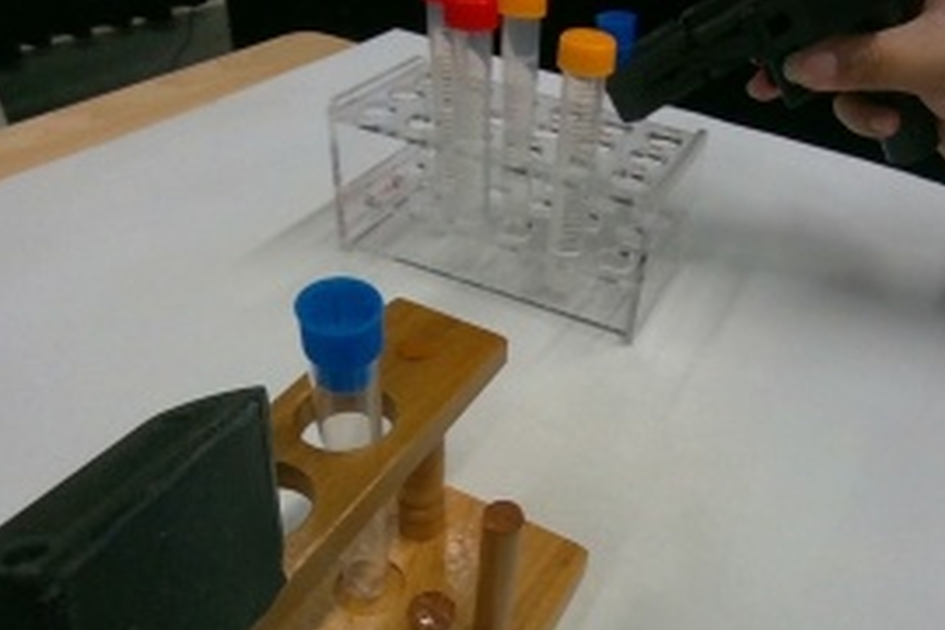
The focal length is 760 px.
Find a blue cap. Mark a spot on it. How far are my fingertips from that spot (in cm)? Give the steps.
Where the fingertips would meet: pixel (631, 443), depth: about 11.4 cm
Blue cap: pixel (337, 306), depth: about 14.4 cm
Ahead = object depth - fingertip depth = 14.4 - 11.4 = 3.0 cm
Right of the fingertips: about -5.3 cm
Down from the fingertips: about -2.4 cm
Straight-line distance = sqrt(ahead^2 + right^2 + down^2) = sqrt(3.0^2 + (-5.3)^2 + (-2.4)^2) = 6.5 cm
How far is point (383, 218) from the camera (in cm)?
39.2
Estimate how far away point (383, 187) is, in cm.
38.0
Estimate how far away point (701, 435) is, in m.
0.304
